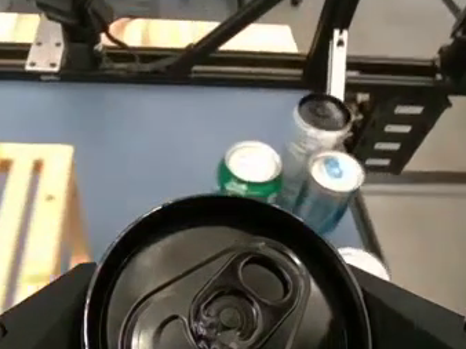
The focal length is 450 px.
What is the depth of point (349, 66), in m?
0.723
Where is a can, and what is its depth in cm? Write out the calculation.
Location: (248, 173)
Opposite edges: (220, 163), (280, 175)
Span in pixels = √((280 − 220)² + (175 − 163)²) = 61 px
True span ≈ 5.9 cm
Depth = focal length × true span ÷ span in pixels = 450 × 5.9 ÷ 61 = 43.5 cm
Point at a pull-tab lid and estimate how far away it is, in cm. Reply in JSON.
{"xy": [221, 342], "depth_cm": 8.3}
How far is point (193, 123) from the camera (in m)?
0.670
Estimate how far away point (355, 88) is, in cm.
71.5
